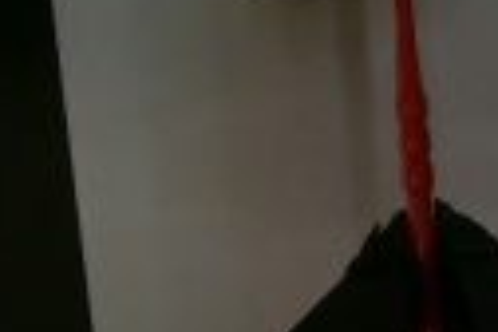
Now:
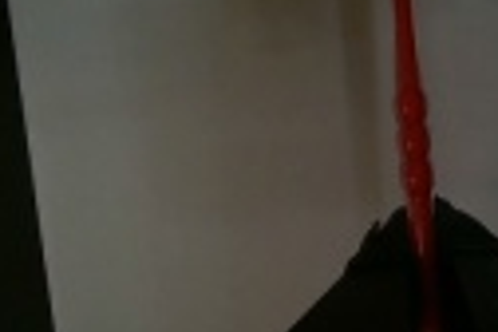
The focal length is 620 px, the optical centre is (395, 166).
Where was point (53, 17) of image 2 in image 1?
[94, 32]
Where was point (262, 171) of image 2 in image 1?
[286, 173]
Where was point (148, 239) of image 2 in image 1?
[179, 236]
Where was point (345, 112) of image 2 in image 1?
[363, 118]
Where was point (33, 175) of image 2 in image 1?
[73, 178]
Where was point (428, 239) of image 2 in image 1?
on the gripper
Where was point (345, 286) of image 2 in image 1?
on the gripper
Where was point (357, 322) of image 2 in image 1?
on the gripper
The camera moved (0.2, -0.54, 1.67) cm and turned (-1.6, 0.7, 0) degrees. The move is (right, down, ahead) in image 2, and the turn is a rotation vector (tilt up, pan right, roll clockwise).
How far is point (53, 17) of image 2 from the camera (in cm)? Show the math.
Same point in image 1: (94, 32)
Lens distortion: small, but non-square pixels can throw off triangulation
Depth by eye: about 20.8 cm
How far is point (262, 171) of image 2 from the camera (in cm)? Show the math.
Same point in image 1: (286, 173)
Lens distortion: small
Corrected for the turn = (286, 173) rotated by (1.6, -0.7, 0) degrees = (278, 156)
Shift in x = 278 - 262 = 16 px
Pixels from centre = 278 - 395 = -117 px
Depth = (focal length * move right - pixels from centre * move ahead) / shift = (620 * 0.2 - (-117) * 1.67) / 16 = (124 - (-195.39)) / 16 = 319.39 / 16 = 20.0 cm
